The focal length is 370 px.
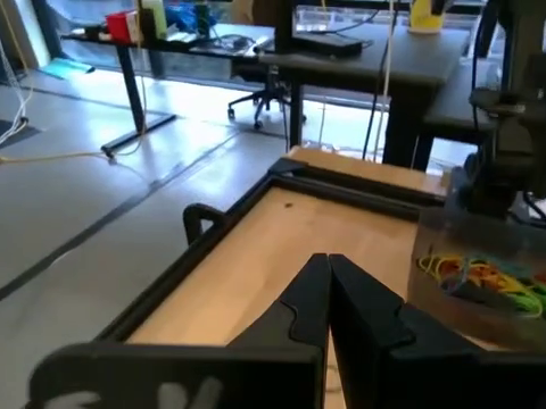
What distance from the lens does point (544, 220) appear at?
550 millimetres

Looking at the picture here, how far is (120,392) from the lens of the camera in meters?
0.037

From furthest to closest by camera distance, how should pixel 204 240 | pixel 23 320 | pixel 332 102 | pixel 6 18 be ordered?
pixel 6 18, pixel 332 102, pixel 23 320, pixel 204 240

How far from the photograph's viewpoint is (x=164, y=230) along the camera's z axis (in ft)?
6.516

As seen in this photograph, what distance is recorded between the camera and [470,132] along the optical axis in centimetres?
76.6

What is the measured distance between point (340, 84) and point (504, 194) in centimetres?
48.8

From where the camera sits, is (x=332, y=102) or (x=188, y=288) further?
(x=332, y=102)

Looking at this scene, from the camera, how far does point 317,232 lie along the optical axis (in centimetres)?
57.6

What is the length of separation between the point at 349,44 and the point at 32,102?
3734 mm

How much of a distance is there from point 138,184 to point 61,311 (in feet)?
3.371

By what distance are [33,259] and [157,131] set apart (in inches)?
61.03

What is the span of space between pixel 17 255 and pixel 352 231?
187.9 cm

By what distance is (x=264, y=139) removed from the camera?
291.6 centimetres

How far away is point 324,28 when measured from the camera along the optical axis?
1038 mm

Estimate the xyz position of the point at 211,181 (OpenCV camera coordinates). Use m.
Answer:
(-0.400, -0.151, 2.405)

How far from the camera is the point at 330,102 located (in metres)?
3.362

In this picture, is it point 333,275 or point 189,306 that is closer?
point 333,275

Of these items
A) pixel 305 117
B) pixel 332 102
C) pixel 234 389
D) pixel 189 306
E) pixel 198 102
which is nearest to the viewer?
pixel 234 389

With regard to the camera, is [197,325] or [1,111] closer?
[197,325]

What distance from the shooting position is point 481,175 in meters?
0.493

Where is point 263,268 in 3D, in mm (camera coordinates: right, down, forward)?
(-13, 89, 513)

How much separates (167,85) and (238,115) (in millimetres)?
1161

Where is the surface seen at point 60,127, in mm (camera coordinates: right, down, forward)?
(-1775, -643, 3120)
